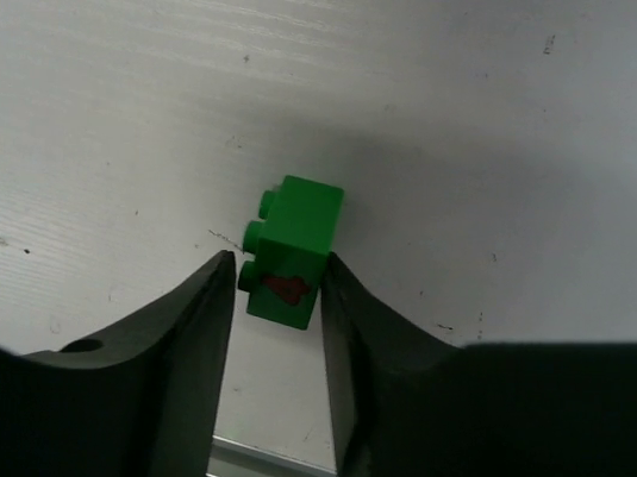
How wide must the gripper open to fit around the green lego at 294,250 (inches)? 0.9in.
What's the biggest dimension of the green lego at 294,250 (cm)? 4.3cm.
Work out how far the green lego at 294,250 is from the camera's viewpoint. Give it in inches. 4.9in.
